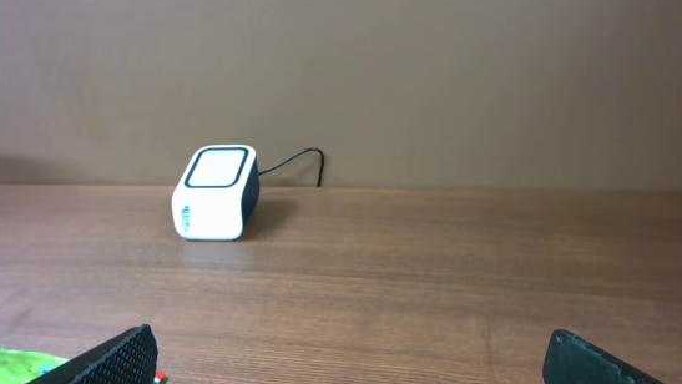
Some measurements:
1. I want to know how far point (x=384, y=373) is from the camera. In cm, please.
The camera is 31.0 cm from point (x=384, y=373).
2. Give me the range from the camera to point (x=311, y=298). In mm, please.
It's 398 mm away.
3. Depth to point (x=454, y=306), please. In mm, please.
Maybe 376 mm.
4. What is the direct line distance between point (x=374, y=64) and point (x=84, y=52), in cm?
Roughly 44.0 cm.
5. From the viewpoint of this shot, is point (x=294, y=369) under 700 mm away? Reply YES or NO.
YES.
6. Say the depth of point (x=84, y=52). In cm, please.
61.9 cm or so.
